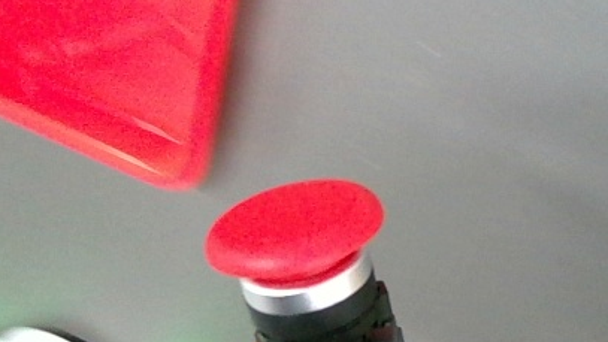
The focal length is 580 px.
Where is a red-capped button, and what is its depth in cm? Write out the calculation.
Position in the image: (293, 233)
Opposite edges: (207, 246), (381, 221)
Size in the image = sqrt((381 - 207)^2 + (246 - 221)^2) = 176 px
Physical size ≈ 3.8 cm
Distance from the camera = focal length * physical size / size in the image = 580 * 3.8 / 176 = 12.5 cm
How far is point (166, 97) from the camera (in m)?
0.407
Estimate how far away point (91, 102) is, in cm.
42.6
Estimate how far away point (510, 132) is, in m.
0.357
